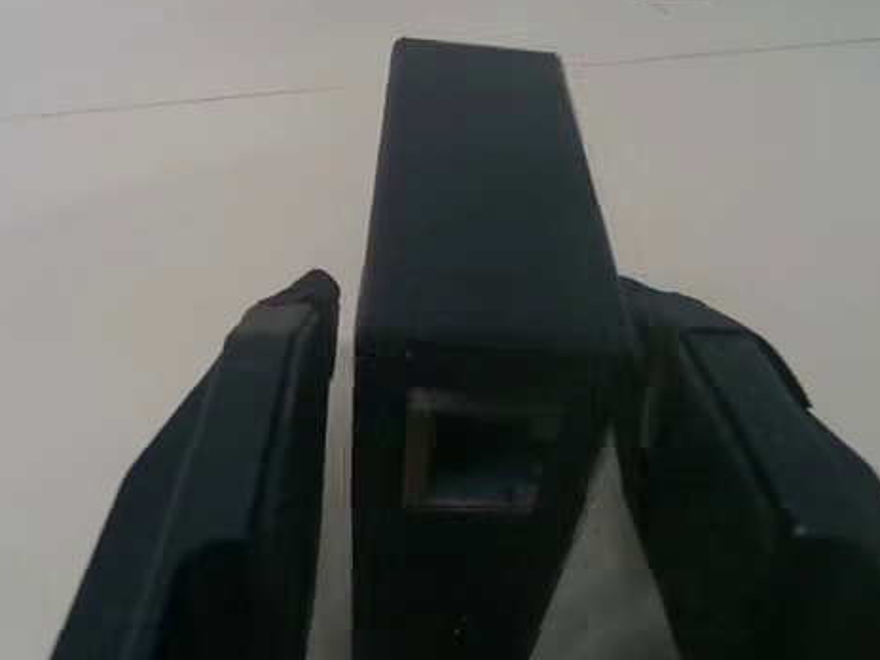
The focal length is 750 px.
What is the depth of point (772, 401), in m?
0.07
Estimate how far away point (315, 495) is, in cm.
8.6
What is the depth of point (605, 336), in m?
0.07
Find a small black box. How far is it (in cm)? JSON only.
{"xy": [482, 253], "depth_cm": 7.5}
